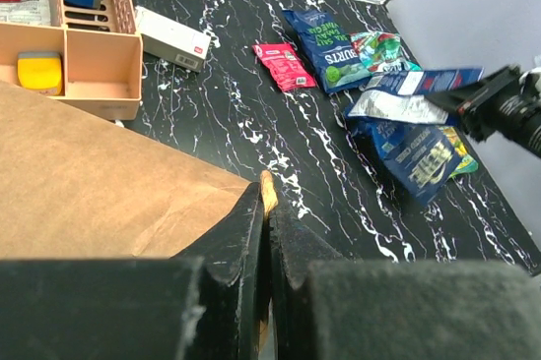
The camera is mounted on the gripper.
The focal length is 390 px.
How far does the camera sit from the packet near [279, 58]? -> 27.2 inches
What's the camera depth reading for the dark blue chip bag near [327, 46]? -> 28.9 inches
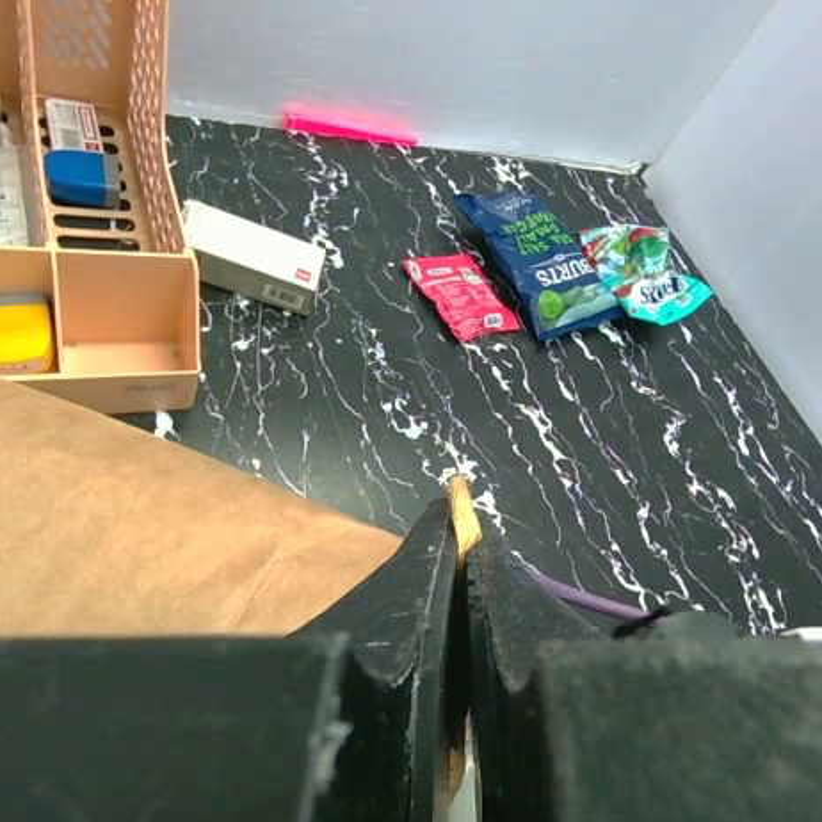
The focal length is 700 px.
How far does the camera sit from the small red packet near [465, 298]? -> 26.9 inches
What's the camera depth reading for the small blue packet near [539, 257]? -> 29.1 inches
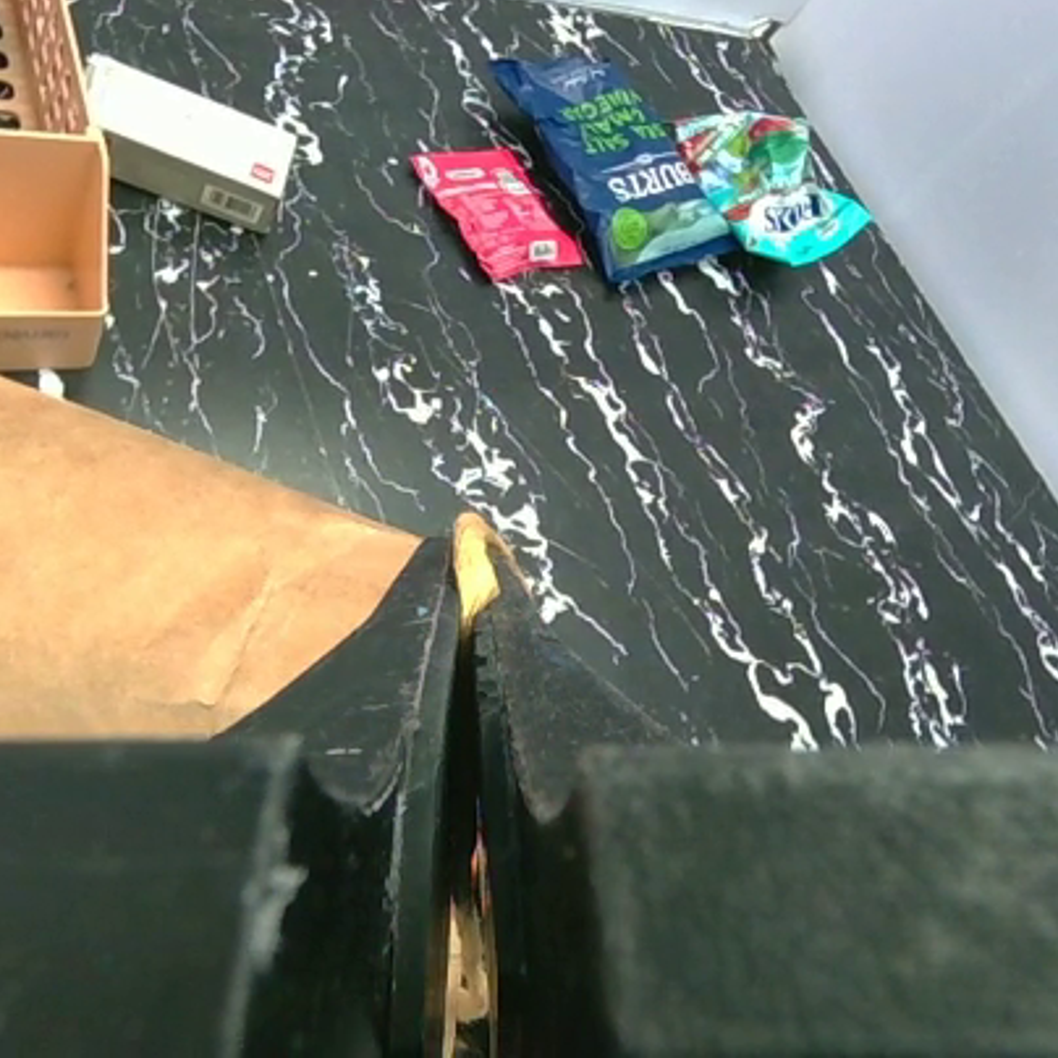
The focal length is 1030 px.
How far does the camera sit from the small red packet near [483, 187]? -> 26.9 inches
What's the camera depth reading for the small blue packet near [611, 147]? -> 28.6 inches
